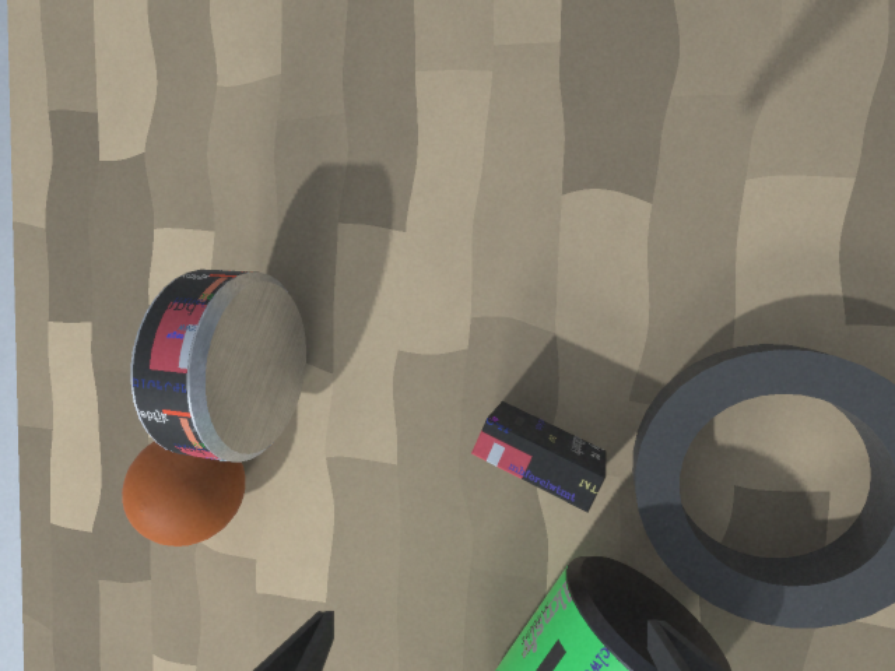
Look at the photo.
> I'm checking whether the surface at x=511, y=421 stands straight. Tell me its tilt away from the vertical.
1 deg.
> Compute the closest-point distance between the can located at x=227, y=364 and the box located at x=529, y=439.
0.10 m.
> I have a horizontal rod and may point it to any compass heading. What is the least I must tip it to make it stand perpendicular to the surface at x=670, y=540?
90 deg.
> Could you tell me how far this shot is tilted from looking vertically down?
16 deg.
